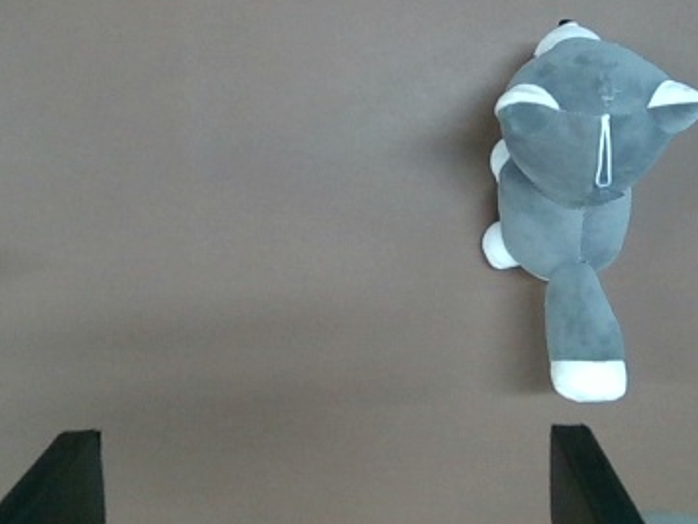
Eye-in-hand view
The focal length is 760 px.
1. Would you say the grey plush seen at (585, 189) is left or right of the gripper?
right
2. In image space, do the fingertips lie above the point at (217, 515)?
yes
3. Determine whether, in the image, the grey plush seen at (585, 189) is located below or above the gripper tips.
above
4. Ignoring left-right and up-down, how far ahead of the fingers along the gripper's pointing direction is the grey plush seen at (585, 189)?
351 mm
